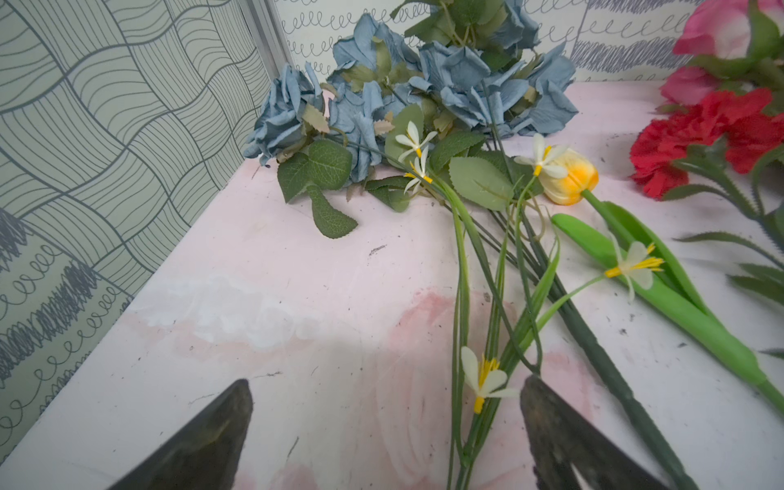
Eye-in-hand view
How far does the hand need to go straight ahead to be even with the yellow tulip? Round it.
about 5 inches
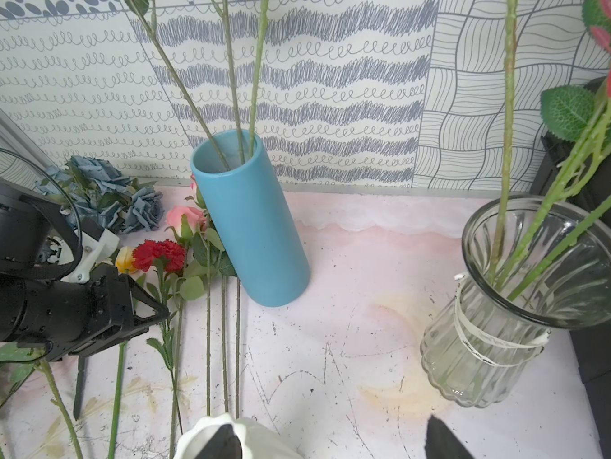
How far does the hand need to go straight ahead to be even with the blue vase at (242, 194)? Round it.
about 9 inches
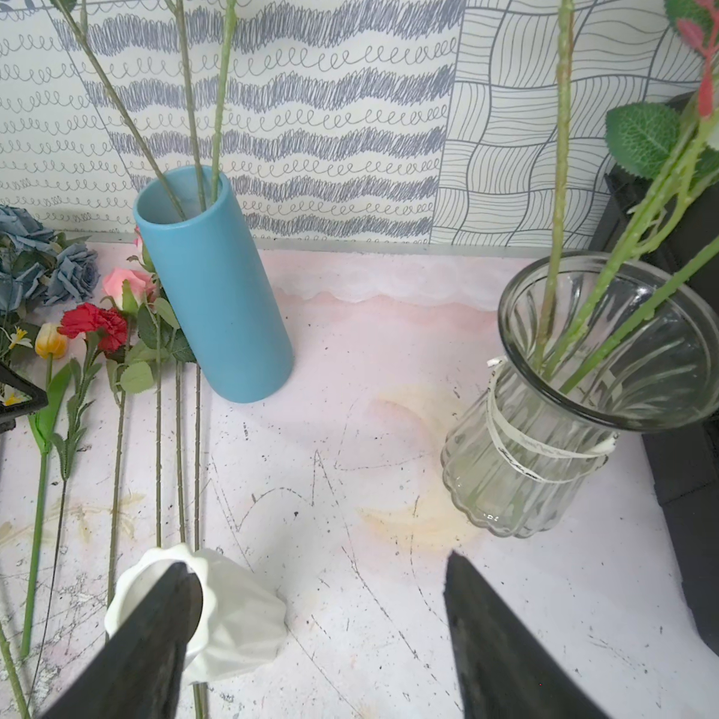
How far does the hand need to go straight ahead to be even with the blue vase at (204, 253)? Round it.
about 9 inches
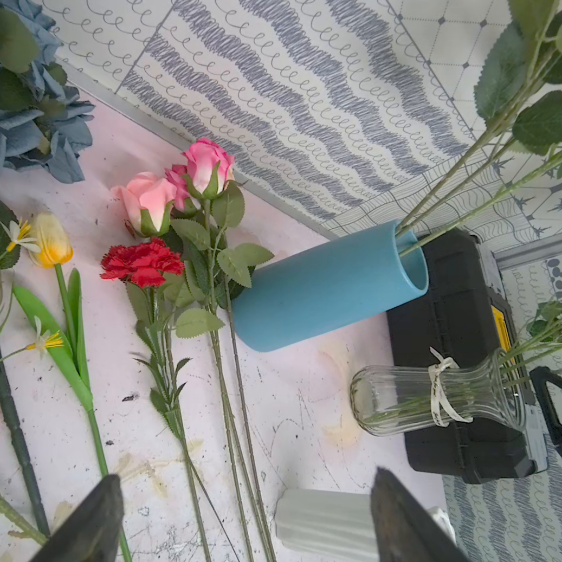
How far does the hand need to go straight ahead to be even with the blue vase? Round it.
about 10 inches
